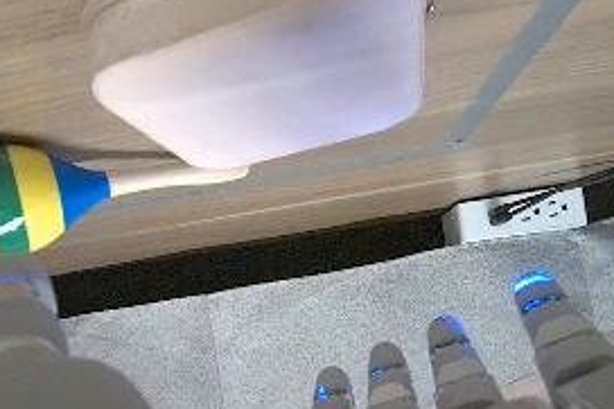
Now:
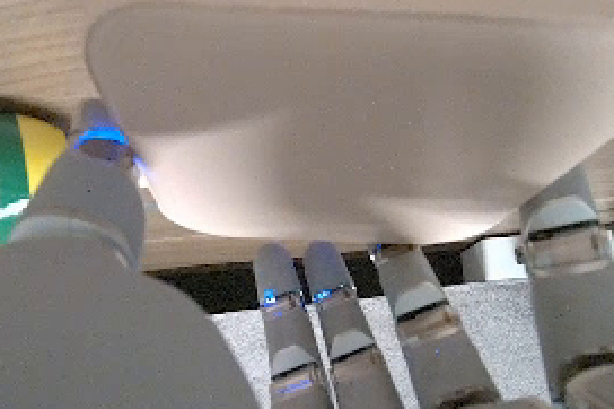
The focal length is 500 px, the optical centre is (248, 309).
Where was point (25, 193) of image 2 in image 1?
[20, 214]
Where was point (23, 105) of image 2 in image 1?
[12, 137]
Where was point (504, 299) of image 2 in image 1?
[479, 259]
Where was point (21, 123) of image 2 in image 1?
[11, 153]
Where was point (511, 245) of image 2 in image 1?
[483, 208]
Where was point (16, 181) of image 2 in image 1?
[11, 203]
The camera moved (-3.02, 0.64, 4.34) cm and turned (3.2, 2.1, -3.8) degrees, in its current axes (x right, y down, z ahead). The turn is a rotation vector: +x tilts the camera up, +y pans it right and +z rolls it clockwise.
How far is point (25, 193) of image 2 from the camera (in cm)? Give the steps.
In image 1: (20, 214)
Lens distortion: small, but non-square pixels can throw off triangulation
Depth by eye ≈ 22.0 cm
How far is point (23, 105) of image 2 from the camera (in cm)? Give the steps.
In image 1: (12, 137)
Lens distortion: small, but non-square pixels can throw off triangulation
Depth by eye ≈ 23.3 cm
